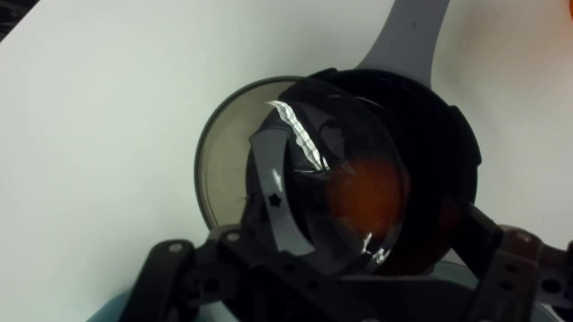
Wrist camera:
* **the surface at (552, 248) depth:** 11.6 centimeters
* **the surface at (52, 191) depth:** 27.3 centimeters
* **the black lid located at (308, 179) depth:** 16.2 centimeters
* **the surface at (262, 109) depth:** 16.4 centimeters
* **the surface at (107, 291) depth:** 28.5 centimeters
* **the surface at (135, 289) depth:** 9.1 centimeters
